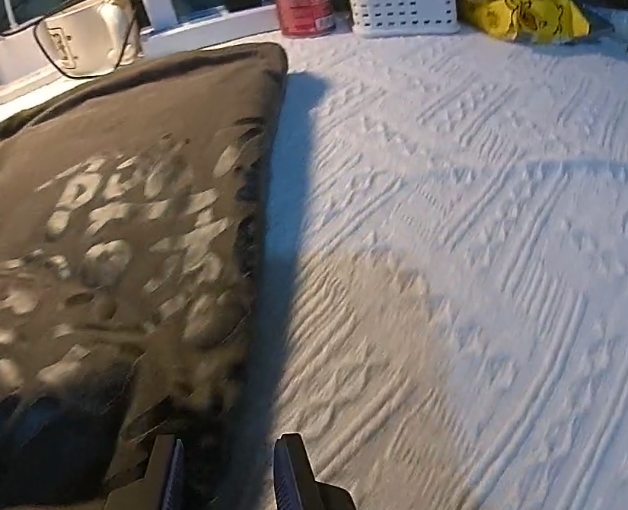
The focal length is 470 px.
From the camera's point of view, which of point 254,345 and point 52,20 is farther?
point 52,20

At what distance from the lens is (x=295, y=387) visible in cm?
15.3

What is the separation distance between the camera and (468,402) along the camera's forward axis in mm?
141

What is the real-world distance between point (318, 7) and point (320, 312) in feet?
1.108

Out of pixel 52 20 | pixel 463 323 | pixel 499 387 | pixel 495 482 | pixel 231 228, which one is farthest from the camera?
pixel 52 20

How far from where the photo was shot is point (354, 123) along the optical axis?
276 mm

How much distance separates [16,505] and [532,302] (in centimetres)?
19.5

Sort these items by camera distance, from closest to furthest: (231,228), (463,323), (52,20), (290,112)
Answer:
(463,323) < (231,228) < (290,112) < (52,20)

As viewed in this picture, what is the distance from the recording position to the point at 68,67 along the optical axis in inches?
17.44

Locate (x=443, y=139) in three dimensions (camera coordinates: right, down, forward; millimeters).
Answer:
(74, -65, 253)

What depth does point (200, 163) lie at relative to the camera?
0.234m

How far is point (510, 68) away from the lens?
0.322 meters

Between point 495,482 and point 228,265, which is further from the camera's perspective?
point 228,265

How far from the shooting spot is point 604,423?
127 millimetres

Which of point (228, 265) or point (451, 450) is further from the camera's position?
point (228, 265)

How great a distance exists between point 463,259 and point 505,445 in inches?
3.14

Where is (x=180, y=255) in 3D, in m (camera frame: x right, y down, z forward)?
(-0.056, 0.000, 0.192)

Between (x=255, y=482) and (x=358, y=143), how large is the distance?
0.189 metres

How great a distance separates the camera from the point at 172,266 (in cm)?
18.8

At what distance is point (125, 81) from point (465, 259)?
27.1 cm

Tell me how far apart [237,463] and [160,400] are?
3.2cm

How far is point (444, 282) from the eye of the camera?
17.8 centimetres

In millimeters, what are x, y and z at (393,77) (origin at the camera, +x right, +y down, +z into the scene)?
(61, -129, 322)
